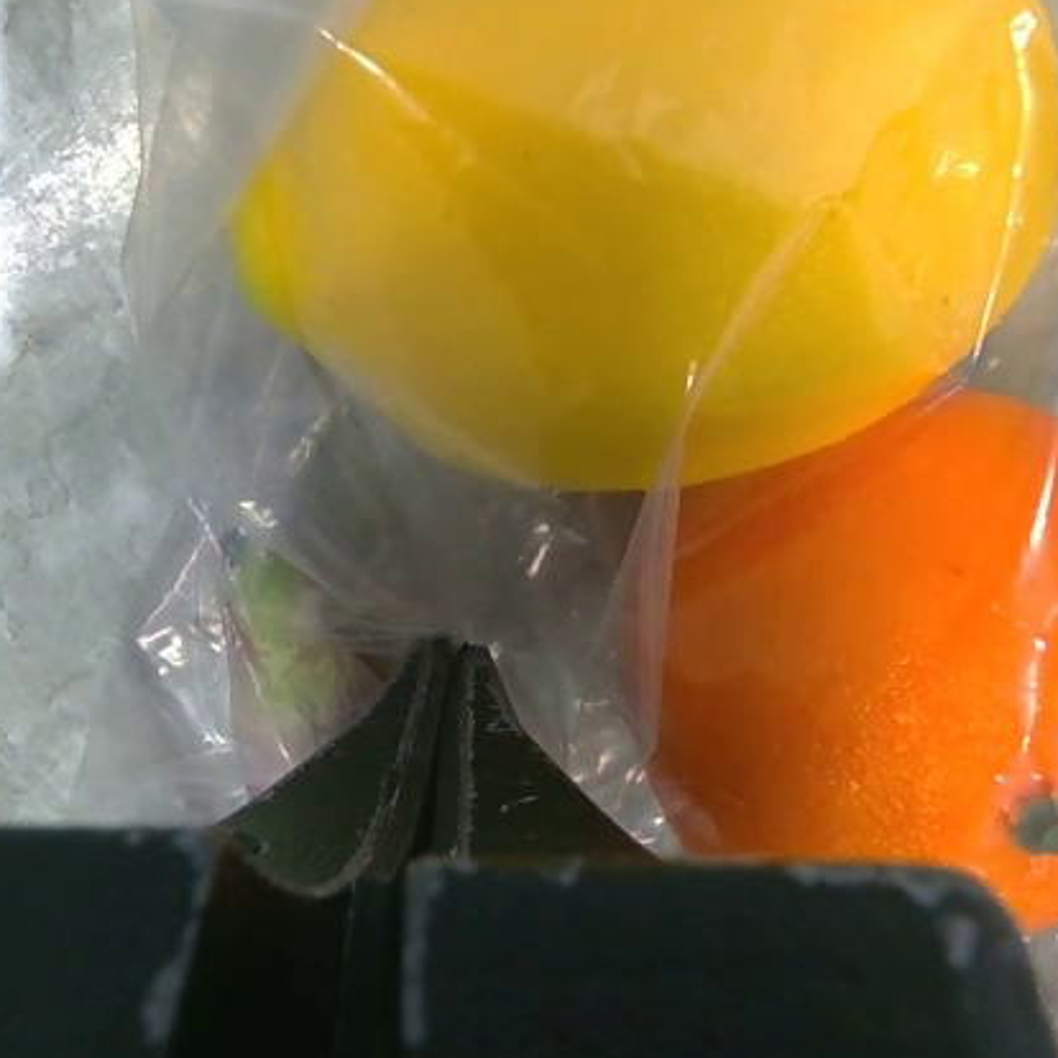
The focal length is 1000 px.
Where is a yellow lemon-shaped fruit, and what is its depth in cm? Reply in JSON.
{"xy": [614, 187], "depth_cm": 10.0}
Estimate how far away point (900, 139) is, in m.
0.101
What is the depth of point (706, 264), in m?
0.102
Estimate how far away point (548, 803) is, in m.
0.088
